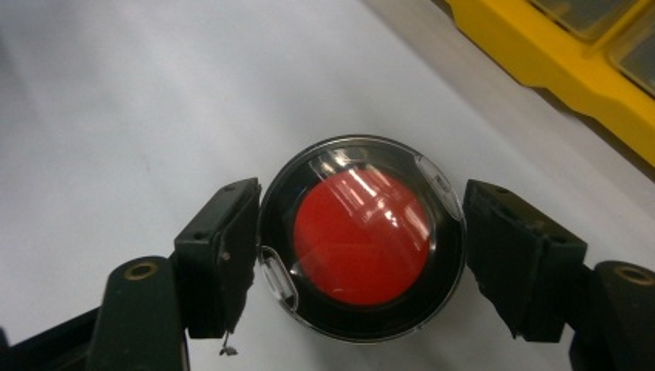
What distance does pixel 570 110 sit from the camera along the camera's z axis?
0.536 feet

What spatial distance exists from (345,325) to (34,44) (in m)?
0.232

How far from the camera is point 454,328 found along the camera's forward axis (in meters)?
0.133

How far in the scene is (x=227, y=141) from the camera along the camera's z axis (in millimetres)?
164

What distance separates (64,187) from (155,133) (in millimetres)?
49

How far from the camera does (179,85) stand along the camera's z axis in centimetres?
17.6

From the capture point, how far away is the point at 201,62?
0.593 feet

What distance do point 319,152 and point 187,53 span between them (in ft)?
0.443

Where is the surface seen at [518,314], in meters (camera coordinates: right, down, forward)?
(0.040, 0.027, 0.070)

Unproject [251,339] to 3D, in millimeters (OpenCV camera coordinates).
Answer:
(-30, 62, 134)

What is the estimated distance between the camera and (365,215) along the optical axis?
0.084 m

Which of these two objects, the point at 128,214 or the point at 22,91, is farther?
the point at 22,91

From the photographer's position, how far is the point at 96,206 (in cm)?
15.5

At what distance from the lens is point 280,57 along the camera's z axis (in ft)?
0.591

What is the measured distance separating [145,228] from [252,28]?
120mm

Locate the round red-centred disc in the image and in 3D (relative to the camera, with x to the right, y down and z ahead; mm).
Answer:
[363, 237], at (9, 13, 82)

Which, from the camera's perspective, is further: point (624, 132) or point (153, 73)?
point (153, 73)
